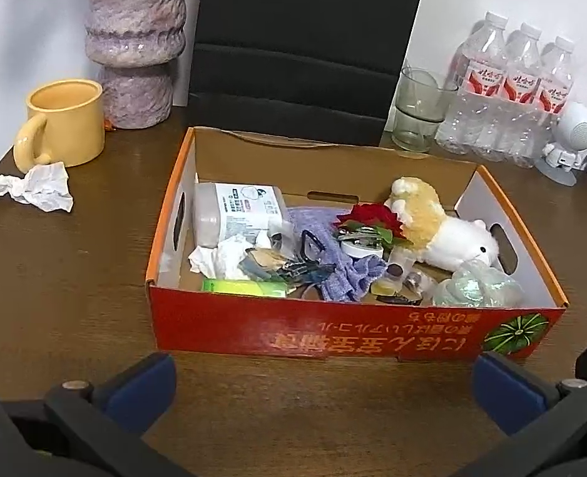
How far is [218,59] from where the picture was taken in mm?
531

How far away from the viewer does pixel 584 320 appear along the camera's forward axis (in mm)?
438

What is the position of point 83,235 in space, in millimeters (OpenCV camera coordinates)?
(-206, -3, 425)

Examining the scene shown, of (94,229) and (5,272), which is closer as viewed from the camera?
(5,272)

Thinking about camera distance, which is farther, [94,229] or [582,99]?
[582,99]

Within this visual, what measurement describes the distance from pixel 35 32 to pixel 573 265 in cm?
83.9

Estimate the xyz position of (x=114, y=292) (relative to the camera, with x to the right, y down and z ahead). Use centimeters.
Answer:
(-15.4, 4.5, 37.9)

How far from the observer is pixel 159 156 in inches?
21.68

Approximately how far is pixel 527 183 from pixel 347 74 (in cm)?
34.4

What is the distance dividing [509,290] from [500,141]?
40.5 centimetres

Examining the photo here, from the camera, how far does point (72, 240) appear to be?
0.417m

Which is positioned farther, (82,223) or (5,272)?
(82,223)

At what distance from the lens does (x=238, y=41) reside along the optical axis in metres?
0.521

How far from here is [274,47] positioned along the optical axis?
0.529m

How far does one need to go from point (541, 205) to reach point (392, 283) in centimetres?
35.9

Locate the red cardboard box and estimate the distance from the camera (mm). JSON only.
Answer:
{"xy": [353, 333], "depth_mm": 333}

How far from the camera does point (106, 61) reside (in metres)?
0.517

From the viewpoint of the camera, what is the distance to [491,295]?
0.363 m
